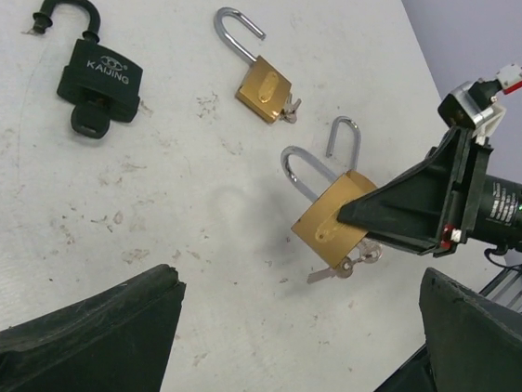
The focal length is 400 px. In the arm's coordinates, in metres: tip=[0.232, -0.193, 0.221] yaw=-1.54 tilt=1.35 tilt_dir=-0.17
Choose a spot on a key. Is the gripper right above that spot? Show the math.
Key: at (342, 270)
Going straight down, the gripper lands at: (119, 331)
Error right in the image ≈ 0.142 m
Error up in the image ≈ 0.055 m
Image right, in the arm's axes = (cos(yaw), sin(yaw)) = (cos(-1.54), sin(-1.54)) = (0.031, -1.000)
Image up, in the arm's axes = (-sin(yaw), cos(yaw)) = (1.000, 0.031)
Move = error right * image right + error up * image up = 0.142 * (0.031, -1.000) + 0.055 * (1.000, 0.031) = (0.059, -0.140) m
New position = tip + move = (0.232, -0.193) + (0.059, -0.140) = (0.291, -0.333) m
Length of the move = sqrt(0.059^2 + (-0.140)^2) = 0.152 m
Lined up (within 0.02 m)? 0.152 >= 0.02, so no
